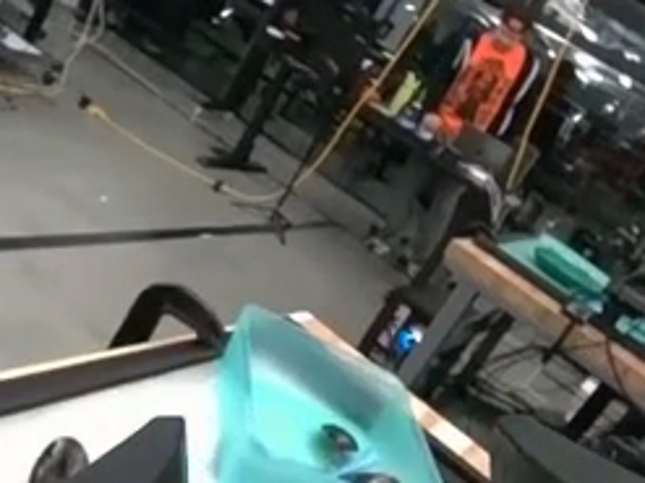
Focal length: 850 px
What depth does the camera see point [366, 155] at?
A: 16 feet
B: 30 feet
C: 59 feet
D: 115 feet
A
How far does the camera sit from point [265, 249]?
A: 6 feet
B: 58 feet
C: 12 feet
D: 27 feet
C
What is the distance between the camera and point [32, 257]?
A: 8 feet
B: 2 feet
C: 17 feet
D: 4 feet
A
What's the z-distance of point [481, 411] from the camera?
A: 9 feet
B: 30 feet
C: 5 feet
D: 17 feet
A
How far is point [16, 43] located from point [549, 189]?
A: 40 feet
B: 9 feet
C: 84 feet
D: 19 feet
B
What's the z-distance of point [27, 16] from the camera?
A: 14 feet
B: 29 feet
A
